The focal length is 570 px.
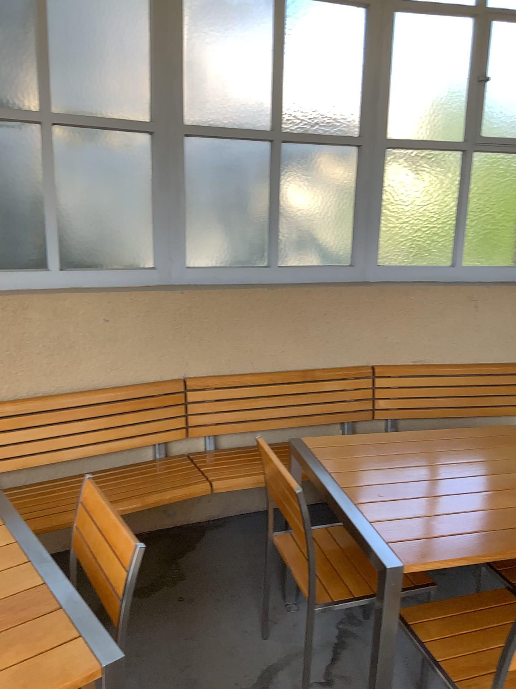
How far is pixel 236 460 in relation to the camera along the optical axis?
2.88m

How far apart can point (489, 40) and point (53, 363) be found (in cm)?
283

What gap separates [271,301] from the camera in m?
3.03

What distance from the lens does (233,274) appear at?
2.99 meters

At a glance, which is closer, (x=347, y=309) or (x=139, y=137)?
(x=139, y=137)

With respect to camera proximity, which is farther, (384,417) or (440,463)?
(384,417)

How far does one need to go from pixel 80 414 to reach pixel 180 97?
159cm

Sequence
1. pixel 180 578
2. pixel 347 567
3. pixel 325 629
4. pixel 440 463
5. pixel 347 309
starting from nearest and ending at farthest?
pixel 347 567, pixel 440 463, pixel 325 629, pixel 180 578, pixel 347 309

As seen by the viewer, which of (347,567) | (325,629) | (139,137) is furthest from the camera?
(139,137)

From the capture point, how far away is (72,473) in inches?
106

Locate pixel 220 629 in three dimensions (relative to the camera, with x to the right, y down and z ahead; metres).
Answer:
(-0.15, 1.17, 2.29)

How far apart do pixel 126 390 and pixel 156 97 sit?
142 cm

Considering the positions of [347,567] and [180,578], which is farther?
[180,578]

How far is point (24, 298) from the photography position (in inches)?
99.5

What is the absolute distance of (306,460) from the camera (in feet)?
7.13

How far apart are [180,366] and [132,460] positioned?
0.52m

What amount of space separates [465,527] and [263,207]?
1.95 metres

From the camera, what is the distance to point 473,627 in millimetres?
1689

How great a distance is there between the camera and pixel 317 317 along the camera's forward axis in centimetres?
313

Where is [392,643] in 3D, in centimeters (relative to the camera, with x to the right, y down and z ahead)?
(45, 101, 190)

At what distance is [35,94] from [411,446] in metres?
2.20

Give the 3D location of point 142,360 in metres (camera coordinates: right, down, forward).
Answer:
(-0.57, 0.12, 2.84)

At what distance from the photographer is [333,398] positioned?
3.17 metres
